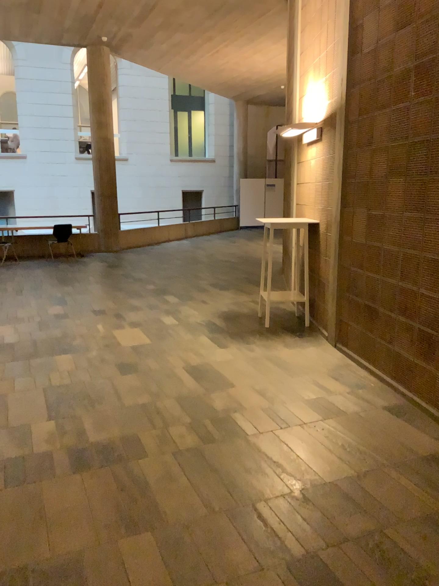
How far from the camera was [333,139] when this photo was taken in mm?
4512

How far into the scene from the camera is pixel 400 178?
3482 mm

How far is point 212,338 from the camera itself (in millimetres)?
4949

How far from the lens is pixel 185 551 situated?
2061mm

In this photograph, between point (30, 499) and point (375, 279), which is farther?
point (375, 279)

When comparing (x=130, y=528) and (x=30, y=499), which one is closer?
(x=130, y=528)

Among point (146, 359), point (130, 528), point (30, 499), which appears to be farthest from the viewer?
point (146, 359)

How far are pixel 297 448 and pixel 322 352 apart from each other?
181cm

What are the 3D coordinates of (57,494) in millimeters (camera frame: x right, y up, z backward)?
(-818, -1017, -2443)

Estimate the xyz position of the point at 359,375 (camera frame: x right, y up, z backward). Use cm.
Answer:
(114, -69, -401)

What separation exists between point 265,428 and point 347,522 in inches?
37.5

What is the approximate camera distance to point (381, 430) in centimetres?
308

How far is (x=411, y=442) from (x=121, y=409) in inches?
74.6

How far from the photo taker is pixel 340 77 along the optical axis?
4262mm

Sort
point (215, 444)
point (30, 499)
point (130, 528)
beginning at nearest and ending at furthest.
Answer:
point (130, 528) → point (30, 499) → point (215, 444)

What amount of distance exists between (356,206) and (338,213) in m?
0.37

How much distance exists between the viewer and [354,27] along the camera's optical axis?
4.04m

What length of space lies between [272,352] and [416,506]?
7.57 ft

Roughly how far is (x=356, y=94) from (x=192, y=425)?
296cm

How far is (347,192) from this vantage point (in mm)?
4340

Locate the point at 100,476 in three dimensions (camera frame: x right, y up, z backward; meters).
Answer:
(-0.64, -0.98, -2.60)

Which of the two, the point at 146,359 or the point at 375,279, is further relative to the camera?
the point at 146,359

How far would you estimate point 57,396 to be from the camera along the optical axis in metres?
3.60
